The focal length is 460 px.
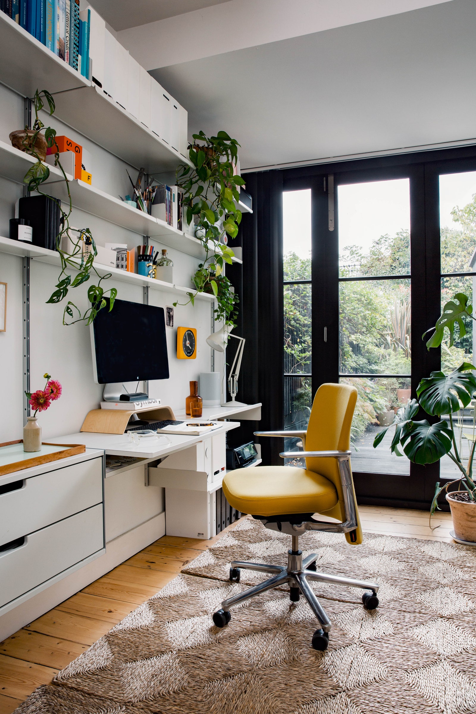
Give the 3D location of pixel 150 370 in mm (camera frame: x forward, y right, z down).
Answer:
(2648, -501, 80)

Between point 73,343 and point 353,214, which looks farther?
point 353,214

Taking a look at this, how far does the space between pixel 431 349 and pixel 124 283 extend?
224 cm

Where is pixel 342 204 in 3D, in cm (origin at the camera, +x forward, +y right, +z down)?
(364, 83, -121)

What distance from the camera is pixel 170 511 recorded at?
2.87 m

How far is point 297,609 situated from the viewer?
2012mm

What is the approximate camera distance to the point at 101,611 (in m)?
2.01

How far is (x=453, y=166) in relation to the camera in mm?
3373

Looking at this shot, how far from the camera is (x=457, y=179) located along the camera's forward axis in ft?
11.1

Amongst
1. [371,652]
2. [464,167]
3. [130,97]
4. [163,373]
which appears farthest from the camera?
[464,167]

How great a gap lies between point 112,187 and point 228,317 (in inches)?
56.3

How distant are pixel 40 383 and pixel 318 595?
62.2 inches

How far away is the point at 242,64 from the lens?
2393mm

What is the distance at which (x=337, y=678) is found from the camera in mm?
1567

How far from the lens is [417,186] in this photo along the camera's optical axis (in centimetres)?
344

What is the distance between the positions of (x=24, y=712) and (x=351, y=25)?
2.96 meters

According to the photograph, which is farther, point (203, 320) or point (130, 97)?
point (203, 320)

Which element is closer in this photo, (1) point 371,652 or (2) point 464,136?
(1) point 371,652

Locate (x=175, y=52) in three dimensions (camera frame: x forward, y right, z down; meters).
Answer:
(2.39, -0.32, -1.58)

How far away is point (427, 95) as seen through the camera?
2.69 m

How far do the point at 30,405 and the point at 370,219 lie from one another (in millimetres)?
2820

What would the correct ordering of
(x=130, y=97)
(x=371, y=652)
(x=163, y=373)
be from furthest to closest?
1. (x=163, y=373)
2. (x=130, y=97)
3. (x=371, y=652)

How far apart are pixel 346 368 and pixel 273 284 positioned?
2.90 ft
